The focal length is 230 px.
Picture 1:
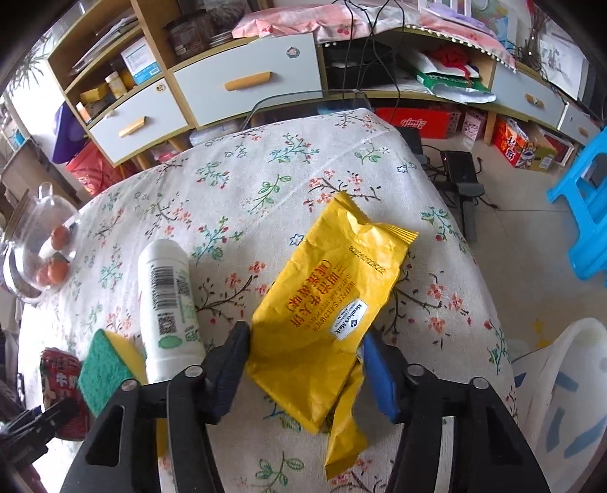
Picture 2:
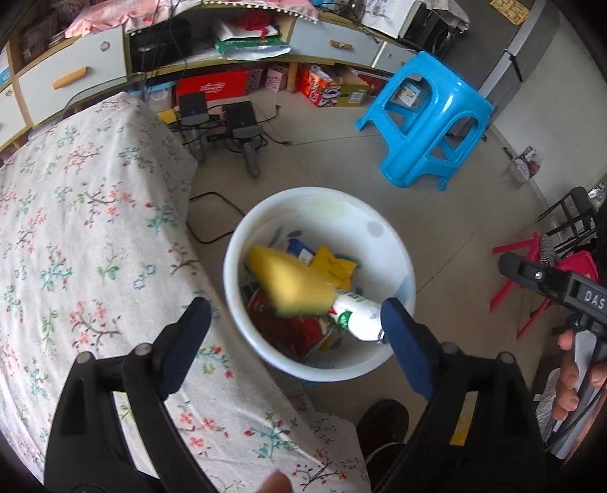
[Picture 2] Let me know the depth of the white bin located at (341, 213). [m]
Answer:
Roughly 0.265 m.
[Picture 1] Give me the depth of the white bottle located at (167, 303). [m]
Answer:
Roughly 0.114 m.
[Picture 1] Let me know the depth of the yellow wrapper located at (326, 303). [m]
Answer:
Roughly 0.119 m.
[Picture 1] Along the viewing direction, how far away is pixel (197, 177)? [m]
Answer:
Roughly 0.211 m.
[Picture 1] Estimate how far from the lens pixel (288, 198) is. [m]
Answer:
Roughly 0.174 m.
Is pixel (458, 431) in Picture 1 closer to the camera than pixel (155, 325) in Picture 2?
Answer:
Yes.
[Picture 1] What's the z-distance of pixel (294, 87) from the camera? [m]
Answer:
Roughly 0.472 m.
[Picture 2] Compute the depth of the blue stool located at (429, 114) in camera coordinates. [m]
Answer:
Roughly 0.582 m.
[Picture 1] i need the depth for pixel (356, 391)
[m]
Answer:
Roughly 0.098 m.
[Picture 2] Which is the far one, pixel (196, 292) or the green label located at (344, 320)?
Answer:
The green label located at (344, 320).
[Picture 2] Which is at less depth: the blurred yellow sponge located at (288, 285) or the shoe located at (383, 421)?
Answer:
The blurred yellow sponge.
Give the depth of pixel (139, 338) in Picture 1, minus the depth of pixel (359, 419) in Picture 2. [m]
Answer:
-0.263 m.
